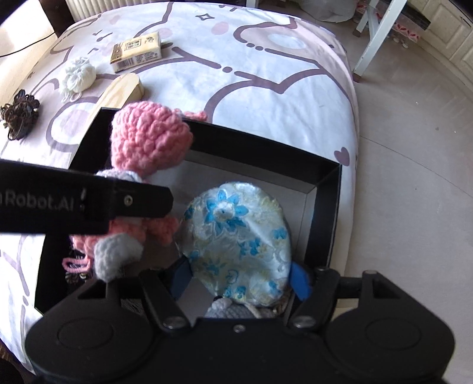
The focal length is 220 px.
Question: If I flick the open black rectangular box @ (325, 213) sideways toward whichever left-or-right border of the image is closest, does it go right or left?
(1) right (2) left
Answer: (1) right

Question: If the left half of the photo were blacked out, could you still see the part of the open black rectangular box @ (325, 213)?
(1) yes (2) no
Answer: (1) yes

